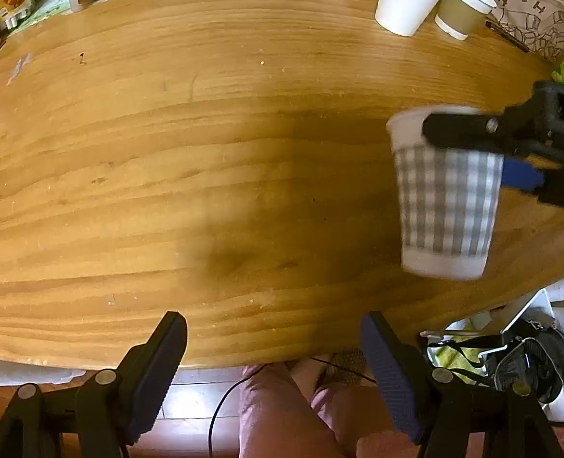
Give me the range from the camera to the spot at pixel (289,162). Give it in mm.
approximately 198 mm
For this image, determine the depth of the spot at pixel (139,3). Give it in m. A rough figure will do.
approximately 0.25 m
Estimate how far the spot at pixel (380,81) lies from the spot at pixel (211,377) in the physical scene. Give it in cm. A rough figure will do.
approximately 88 cm
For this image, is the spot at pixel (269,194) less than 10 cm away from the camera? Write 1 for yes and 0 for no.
0
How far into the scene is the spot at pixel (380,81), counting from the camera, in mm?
approximately 236 mm
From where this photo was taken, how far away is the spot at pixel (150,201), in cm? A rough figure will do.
approximately 18 cm
